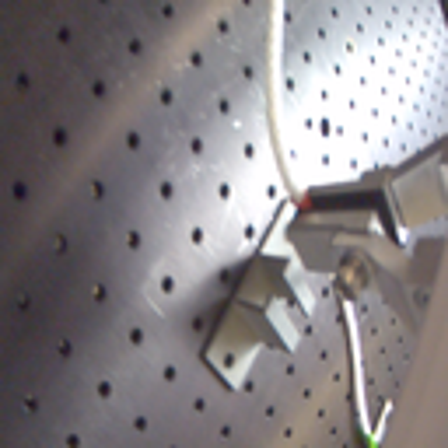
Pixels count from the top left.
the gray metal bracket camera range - 19.1 cm
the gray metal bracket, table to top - 2.9 cm
